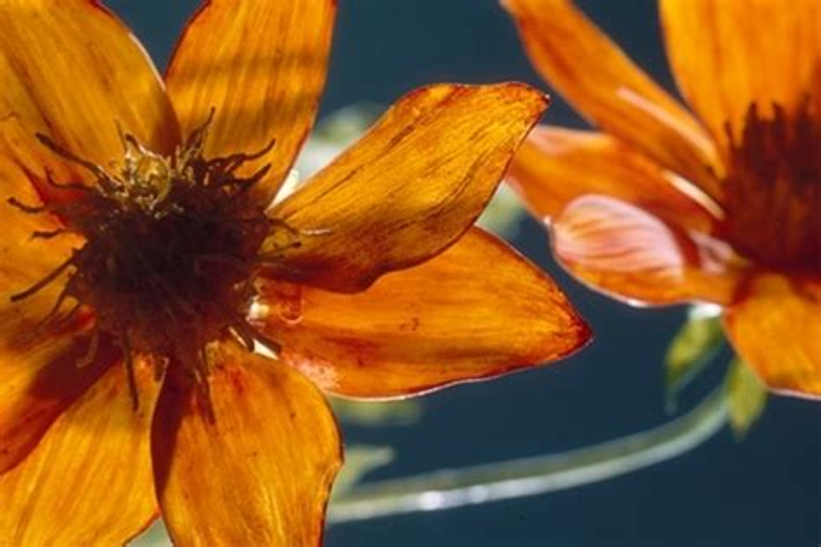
longest side of the orange petal at x=426, y=322	18 mm
the orange petal at x=426, y=322 depth estimate	174 mm
width (the flower disc florets at x=161, y=253)	16 mm
closer to viewer the curved stem at x=532, y=469 vs the flower disc florets at x=161, y=253	The flower disc florets
